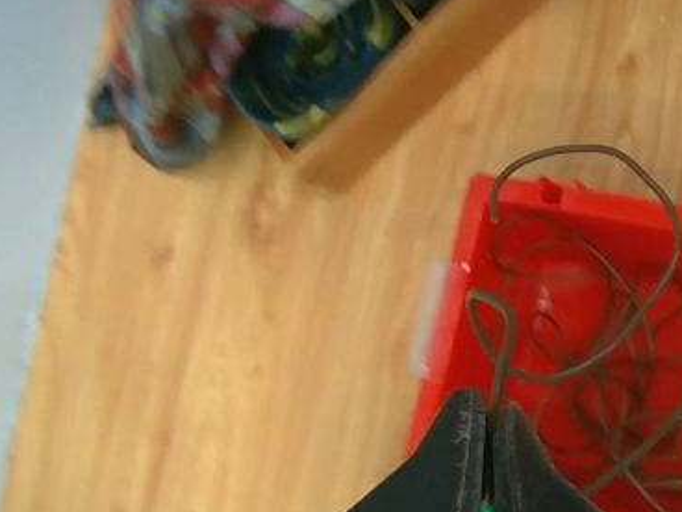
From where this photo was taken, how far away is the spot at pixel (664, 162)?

approx. 342 mm

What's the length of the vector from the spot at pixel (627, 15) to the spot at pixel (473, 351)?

approx. 176 mm

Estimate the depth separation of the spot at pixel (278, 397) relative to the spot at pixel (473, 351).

approx. 124 mm

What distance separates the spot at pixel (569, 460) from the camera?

approx. 340 mm

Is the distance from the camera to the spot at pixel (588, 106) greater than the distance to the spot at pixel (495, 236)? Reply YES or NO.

YES

